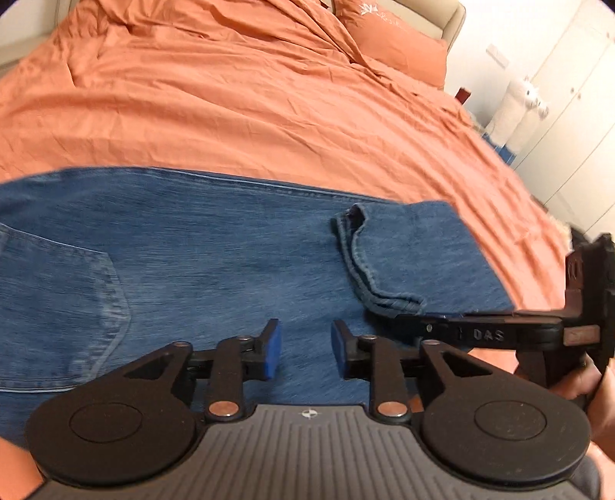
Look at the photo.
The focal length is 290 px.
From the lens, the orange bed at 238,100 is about 0.390 m away.
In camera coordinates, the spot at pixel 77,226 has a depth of 0.184 m.
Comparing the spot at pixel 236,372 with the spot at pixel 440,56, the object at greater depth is the spot at pixel 440,56.
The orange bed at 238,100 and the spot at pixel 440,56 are 1.232 m apart.
